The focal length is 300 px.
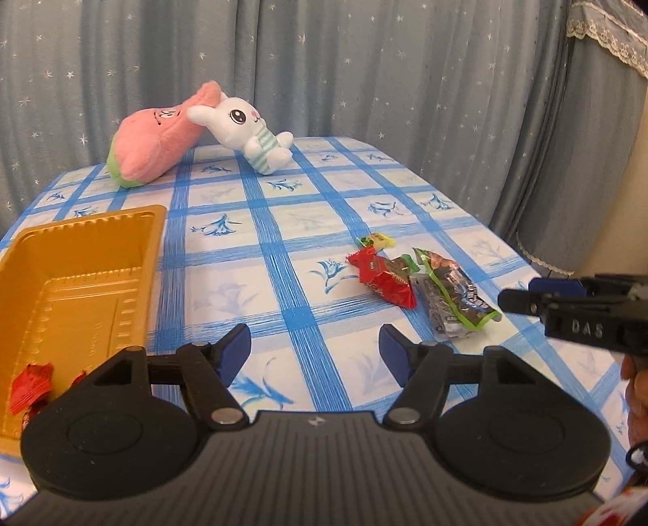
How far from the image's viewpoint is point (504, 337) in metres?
0.264

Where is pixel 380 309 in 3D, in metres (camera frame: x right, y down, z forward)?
(0.064, 0.054, 0.293)

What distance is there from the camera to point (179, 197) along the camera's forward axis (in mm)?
444

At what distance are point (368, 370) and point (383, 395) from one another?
0.086ft

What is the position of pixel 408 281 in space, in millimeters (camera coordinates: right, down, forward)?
(96, 26, 301)

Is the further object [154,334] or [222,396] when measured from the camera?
[154,334]

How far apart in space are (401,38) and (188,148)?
0.651m

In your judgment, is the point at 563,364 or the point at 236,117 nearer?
the point at 563,364

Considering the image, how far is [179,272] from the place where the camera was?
310 mm

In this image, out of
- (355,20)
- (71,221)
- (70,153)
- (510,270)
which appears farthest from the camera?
(355,20)

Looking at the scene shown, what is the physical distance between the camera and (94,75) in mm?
480

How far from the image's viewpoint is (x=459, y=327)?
0.252 metres

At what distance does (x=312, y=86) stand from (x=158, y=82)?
408 mm

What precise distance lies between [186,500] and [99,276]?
0.344 m

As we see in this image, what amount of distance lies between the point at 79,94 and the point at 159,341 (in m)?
0.675

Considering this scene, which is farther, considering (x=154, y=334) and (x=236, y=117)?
(x=236, y=117)

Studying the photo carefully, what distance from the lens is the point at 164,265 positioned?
0.318 m

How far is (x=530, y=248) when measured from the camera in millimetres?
1101

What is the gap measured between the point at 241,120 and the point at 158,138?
143 millimetres

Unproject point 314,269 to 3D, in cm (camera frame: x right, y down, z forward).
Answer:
(-0.2, 1.5, 33.4)

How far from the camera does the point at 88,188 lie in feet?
1.531

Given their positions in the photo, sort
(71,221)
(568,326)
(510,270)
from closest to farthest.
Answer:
1. (568,326)
2. (71,221)
3. (510,270)

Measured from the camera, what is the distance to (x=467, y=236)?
41.5 cm
